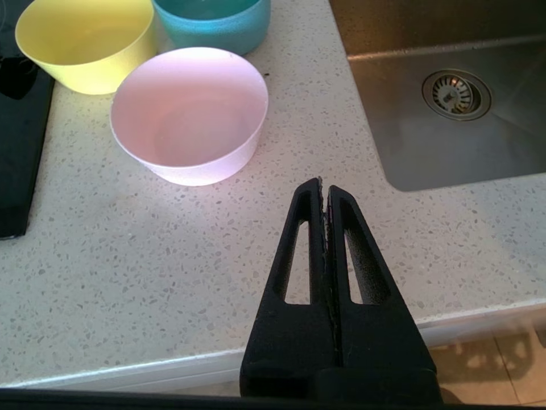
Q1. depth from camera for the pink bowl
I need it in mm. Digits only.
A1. 323

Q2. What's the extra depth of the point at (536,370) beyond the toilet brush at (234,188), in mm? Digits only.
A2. Not in this picture.

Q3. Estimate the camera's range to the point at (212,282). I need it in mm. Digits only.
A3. 267

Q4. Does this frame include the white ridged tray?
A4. Nope.

